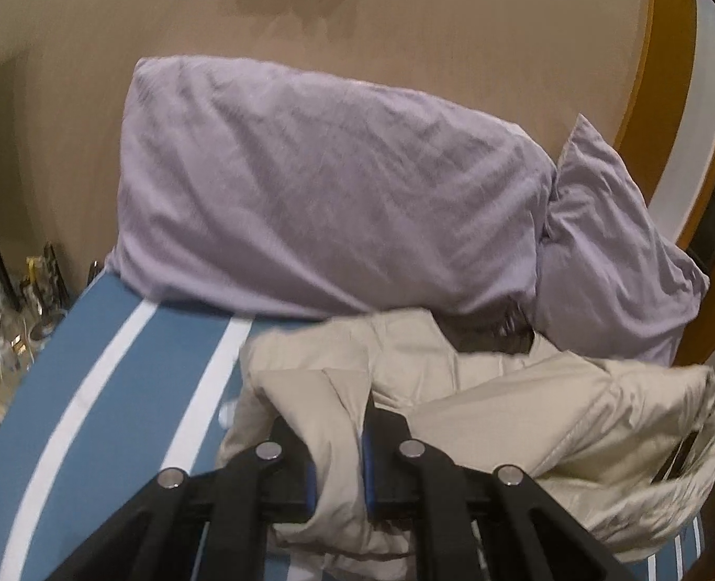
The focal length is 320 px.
What's the straight distance from the spot at (519, 157) over to the spot at (410, 207) (m)?
0.176 m
From this vantage point, how far off is the spot at (209, 99) (m)?
0.302 m
farther from camera: the spot at (103, 106) or the spot at (399, 101)?
the spot at (103, 106)
Depth estimate for the spot at (142, 164), please. Give it in m.
0.323 m
